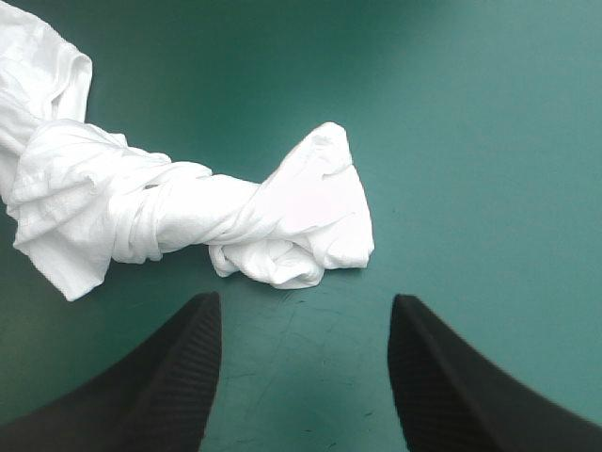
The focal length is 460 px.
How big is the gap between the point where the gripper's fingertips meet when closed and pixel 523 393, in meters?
0.058

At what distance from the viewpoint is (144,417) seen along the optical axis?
6.8cm

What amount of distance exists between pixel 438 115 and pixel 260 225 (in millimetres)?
193

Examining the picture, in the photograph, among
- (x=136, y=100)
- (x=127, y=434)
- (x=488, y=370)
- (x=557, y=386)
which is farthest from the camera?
(x=136, y=100)

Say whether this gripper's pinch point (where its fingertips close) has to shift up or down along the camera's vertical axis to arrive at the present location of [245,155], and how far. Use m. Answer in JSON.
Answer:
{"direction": "up", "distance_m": 0.074}

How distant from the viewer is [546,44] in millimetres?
436

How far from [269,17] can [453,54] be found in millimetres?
180

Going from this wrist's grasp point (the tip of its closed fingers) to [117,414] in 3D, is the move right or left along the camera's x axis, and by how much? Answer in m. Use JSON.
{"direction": "left", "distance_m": 0.028}

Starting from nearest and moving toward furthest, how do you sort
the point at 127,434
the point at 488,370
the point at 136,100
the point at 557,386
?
the point at 127,434 < the point at 488,370 < the point at 557,386 < the point at 136,100

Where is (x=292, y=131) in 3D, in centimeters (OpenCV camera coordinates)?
(-0.7, -6.5, 41.3)

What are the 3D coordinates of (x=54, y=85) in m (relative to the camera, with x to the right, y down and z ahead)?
(-0.229, -0.111, 0.436)

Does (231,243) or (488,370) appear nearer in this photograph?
(488,370)

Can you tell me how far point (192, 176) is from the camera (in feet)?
1.146

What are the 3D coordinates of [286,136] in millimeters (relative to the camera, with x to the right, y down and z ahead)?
(-12, -60, 411)

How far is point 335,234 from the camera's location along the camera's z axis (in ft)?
1.187

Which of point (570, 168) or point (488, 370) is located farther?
point (570, 168)

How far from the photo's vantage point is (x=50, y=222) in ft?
1.112

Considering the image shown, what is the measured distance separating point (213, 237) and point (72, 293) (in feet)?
0.396

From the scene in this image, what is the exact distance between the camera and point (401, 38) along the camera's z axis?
0.445 meters

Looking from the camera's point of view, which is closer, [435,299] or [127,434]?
[127,434]

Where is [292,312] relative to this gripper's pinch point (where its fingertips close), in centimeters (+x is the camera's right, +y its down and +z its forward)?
(-0.8, 5.0, 23.3)

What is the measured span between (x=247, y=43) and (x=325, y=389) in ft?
1.035

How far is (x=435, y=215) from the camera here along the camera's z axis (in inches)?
14.96

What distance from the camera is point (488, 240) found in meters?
0.371

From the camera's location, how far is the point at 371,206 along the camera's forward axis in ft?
1.263

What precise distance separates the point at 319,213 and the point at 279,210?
3.2 centimetres

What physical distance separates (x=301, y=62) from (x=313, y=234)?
6.89 inches
